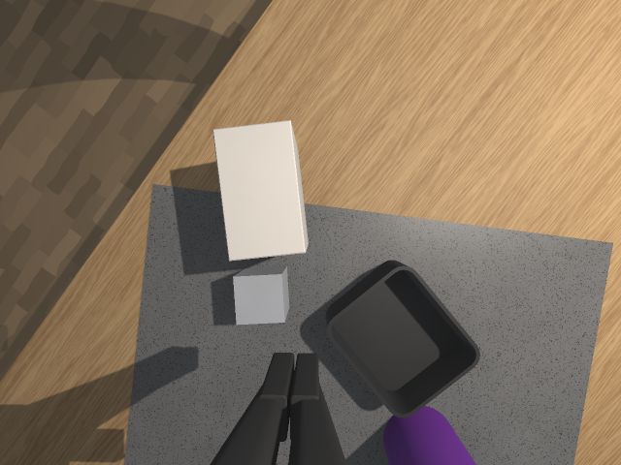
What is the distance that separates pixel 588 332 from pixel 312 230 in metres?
0.272

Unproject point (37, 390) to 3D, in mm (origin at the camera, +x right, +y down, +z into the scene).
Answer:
(-267, 155, 272)

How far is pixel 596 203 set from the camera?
0.253 metres

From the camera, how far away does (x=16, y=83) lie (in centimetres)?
87.5

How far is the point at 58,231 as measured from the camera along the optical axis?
89.3 centimetres

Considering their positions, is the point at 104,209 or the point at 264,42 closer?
the point at 264,42

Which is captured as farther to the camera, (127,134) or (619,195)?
(127,134)

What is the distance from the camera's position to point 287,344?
10.36 inches

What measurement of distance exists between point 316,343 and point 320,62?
26.0 centimetres

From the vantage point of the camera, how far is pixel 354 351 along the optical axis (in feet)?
0.850

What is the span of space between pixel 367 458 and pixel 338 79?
1.173ft

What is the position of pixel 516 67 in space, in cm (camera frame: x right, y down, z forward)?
(18.5, -14.8, 25.0)

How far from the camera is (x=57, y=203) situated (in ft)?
2.918

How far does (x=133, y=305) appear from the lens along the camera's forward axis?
266mm

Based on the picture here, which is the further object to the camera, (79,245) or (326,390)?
(79,245)

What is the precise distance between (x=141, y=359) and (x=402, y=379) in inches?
9.77

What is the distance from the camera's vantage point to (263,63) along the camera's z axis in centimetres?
25.4
